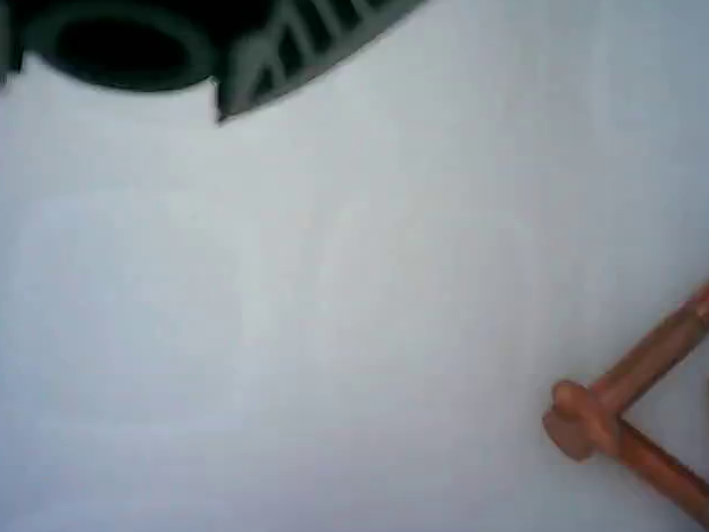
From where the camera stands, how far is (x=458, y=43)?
10.30 inches

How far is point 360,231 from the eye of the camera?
0.886 ft

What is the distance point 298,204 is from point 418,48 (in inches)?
3.94

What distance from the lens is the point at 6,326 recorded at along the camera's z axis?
0.279 m

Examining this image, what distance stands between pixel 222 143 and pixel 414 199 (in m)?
0.104

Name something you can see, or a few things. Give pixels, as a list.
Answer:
- crossed bolts [608,424]
- black sleeve [113,43]

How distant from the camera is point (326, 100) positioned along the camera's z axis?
10.41 inches

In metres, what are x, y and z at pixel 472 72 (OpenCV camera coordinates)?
(0.060, -0.098, 0.263)

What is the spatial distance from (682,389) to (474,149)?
166 mm

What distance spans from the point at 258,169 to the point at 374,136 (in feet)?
0.206

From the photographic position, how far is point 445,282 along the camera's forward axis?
272mm

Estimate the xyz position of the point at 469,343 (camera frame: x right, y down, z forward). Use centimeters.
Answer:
(6.1, 4.1, 27.5)

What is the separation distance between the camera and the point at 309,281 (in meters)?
0.273

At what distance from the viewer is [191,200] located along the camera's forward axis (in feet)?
0.887

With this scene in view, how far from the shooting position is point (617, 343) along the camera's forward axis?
0.274 m
